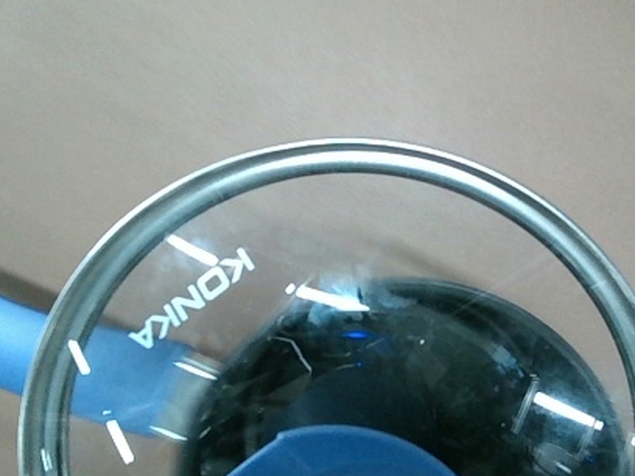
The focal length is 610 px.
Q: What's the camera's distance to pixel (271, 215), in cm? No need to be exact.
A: Pixel (271, 215) sits about 19 centimetres away.
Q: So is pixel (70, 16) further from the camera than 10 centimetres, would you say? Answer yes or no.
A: Yes.
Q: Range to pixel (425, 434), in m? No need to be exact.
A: I'd estimate 0.16 metres.
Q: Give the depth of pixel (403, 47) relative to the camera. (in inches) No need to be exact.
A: Close to 12 inches.
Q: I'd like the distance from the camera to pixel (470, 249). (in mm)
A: Pixel (470, 249) sits about 278 millimetres away.
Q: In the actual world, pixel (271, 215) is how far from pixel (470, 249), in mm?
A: My estimate is 122 millimetres.
